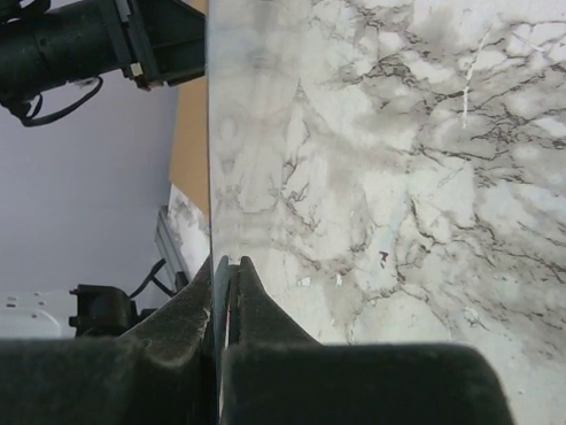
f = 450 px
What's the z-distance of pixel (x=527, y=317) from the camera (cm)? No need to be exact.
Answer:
18 cm
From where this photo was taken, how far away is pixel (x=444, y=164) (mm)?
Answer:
215 mm
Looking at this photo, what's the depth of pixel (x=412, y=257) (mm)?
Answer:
231 mm
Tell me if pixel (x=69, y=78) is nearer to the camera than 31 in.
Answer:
yes
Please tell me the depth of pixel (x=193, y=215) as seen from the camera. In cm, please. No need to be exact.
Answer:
61 cm
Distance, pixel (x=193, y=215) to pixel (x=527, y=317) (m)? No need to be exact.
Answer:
0.48 m
